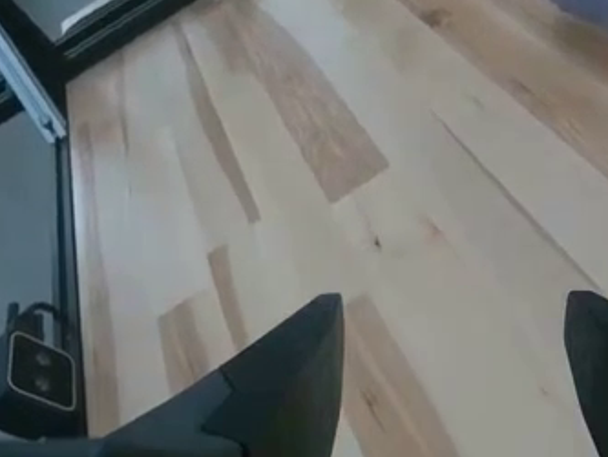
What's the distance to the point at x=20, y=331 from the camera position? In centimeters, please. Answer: Roughly 38.5 cm
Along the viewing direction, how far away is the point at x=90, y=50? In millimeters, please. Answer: Roughly 684 mm
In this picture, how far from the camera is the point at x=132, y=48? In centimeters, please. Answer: Roughly 67.2 cm
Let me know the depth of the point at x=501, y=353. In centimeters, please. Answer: Roughly 26.6 cm
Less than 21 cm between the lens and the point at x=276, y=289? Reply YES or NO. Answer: NO
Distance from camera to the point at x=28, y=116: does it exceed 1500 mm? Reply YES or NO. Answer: NO
